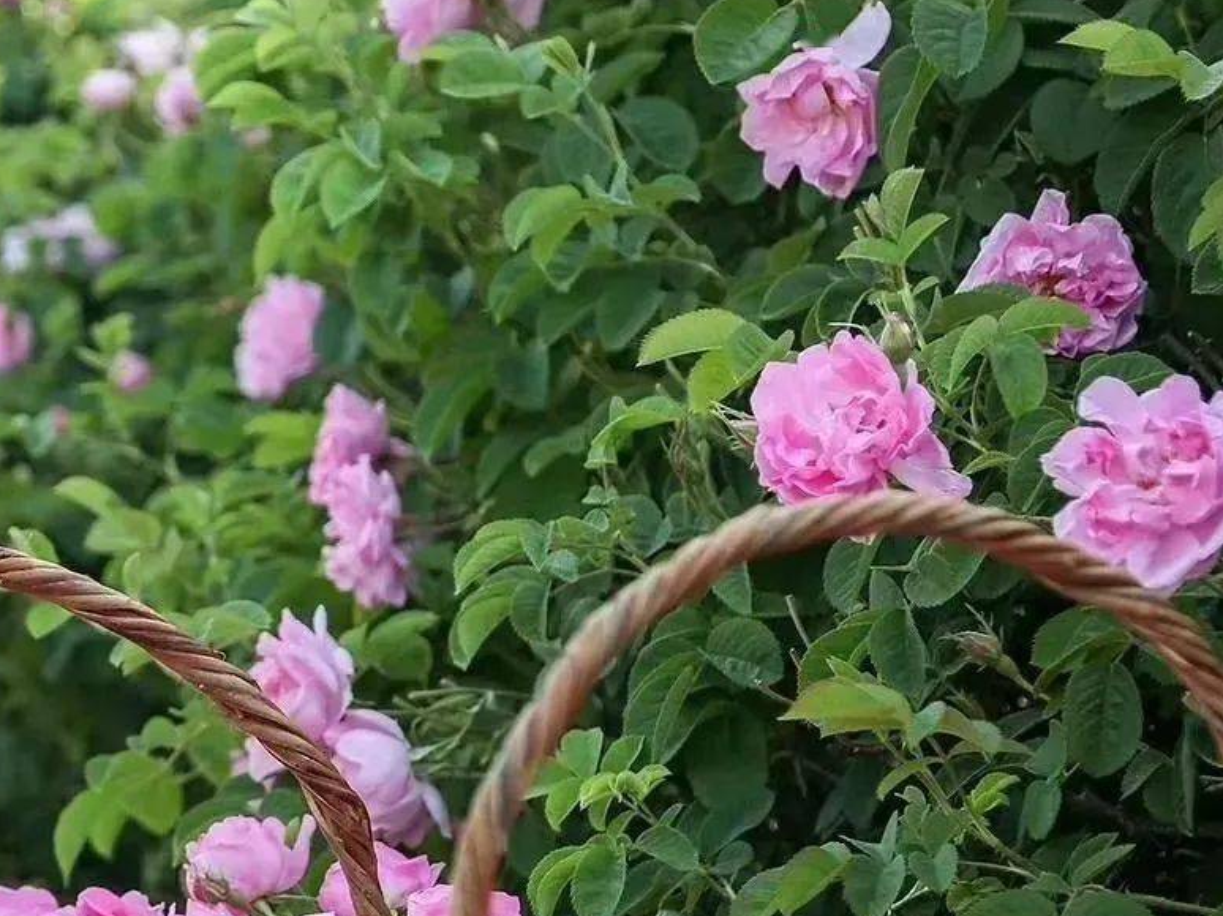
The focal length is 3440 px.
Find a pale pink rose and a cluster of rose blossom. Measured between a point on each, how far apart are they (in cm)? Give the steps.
Pale pink rose: pixel (847, 427), depth: about 112.5 cm
Cluster of rose blossom: pixel (343, 728), depth: about 132.0 cm
Difference in the image plane: about 19.3 cm
Depth difference = 132.0 - 112.5 = 19.5 cm
Distance = sqrt(difference in the image plane^2 + depth difference^2) = sqrt(19.3^2 + 19.5^2) = 27.4 cm
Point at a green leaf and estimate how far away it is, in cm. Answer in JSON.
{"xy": [1103, 719], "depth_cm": 116.4}
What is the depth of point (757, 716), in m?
1.271
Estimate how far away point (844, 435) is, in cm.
112.3
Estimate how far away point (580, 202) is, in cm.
128.7
